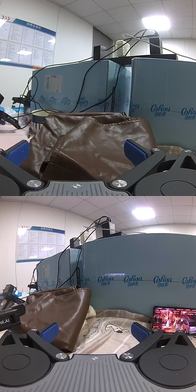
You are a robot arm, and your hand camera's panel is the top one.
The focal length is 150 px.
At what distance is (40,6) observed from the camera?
2.074 metres

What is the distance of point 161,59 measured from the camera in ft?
1.176

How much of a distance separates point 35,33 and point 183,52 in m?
3.532

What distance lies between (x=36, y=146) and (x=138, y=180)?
0.809 ft

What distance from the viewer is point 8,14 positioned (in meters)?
1.630

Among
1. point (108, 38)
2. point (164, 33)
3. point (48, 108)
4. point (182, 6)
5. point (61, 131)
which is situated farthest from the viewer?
point (108, 38)

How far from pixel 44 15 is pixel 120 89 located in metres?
2.453

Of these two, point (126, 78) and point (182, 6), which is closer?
point (126, 78)

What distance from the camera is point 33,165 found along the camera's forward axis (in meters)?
0.218

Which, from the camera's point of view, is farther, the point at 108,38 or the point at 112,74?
the point at 108,38

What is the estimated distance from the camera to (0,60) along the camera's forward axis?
5.395 ft

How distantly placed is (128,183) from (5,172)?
66 mm

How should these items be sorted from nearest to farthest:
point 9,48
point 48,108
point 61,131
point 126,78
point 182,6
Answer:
point 61,131
point 126,78
point 48,108
point 9,48
point 182,6

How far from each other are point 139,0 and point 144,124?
2.688 m

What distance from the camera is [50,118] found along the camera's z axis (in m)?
0.336

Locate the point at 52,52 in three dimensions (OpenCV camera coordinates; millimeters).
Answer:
(-793, -836, 2448)

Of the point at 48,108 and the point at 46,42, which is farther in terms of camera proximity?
the point at 46,42

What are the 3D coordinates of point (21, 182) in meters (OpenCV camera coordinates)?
(-0.035, 0.041, 0.054)

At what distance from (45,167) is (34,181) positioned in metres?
0.135

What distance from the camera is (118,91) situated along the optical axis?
477 millimetres

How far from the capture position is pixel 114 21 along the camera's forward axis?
10.196 feet

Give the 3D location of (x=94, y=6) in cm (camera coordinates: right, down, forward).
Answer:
(-0.9, -182.7, 247.9)

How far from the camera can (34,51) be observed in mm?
2125
